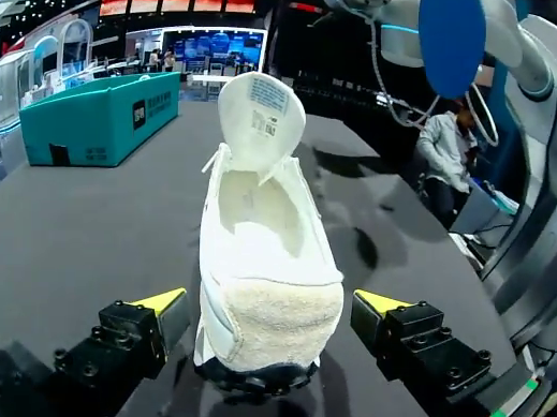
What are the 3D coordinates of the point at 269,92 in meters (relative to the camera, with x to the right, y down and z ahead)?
(-0.007, -0.086, 0.154)

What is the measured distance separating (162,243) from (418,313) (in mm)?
232

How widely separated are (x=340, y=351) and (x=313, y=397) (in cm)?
4.8

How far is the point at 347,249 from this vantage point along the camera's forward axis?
0.859 ft

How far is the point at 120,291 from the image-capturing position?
0.525 feet

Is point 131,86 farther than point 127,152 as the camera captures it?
No

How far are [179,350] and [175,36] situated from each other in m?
6.59

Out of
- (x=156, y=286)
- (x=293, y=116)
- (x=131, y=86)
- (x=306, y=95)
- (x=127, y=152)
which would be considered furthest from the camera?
(x=306, y=95)

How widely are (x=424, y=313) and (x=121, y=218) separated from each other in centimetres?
30.1

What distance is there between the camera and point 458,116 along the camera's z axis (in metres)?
1.15

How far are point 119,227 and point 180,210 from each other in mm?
82

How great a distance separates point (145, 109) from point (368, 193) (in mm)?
479

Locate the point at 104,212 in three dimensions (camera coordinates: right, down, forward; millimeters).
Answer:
(-226, 4, 232)

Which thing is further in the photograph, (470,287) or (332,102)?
(332,102)

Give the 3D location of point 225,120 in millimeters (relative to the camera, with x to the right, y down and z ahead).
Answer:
(-42, -70, 167)

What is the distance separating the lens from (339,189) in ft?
1.26

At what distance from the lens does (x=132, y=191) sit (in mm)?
279

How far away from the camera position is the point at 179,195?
0.956 ft

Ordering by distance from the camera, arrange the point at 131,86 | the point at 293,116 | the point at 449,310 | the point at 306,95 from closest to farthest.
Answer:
the point at 293,116, the point at 449,310, the point at 131,86, the point at 306,95

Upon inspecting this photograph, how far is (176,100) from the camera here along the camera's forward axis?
1.822 feet

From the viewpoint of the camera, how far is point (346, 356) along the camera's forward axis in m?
0.15

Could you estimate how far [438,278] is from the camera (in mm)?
240

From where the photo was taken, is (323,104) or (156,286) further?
(323,104)
